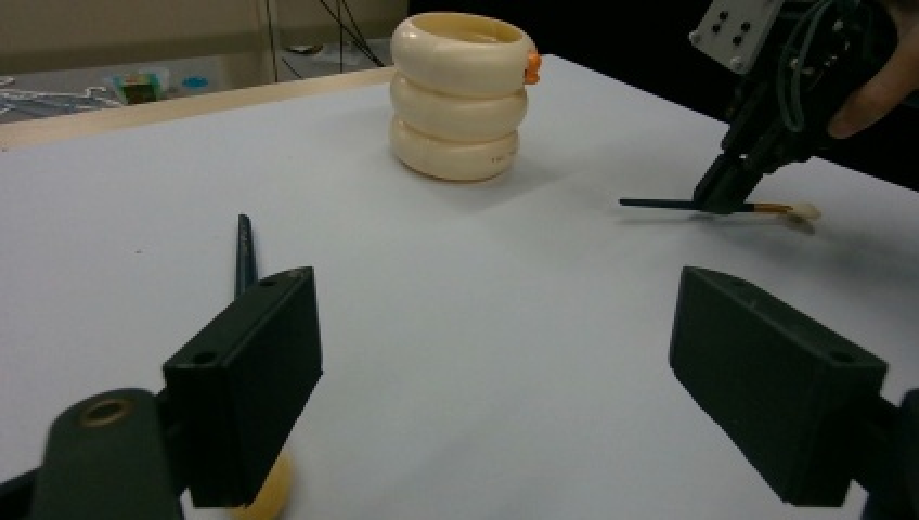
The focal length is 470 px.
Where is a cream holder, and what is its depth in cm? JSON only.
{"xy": [464, 57], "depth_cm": 29.2}
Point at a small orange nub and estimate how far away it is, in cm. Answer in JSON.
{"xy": [534, 59], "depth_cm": 31.4}
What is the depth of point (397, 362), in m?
0.220
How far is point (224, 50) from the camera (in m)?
1.381
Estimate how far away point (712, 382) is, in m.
0.089
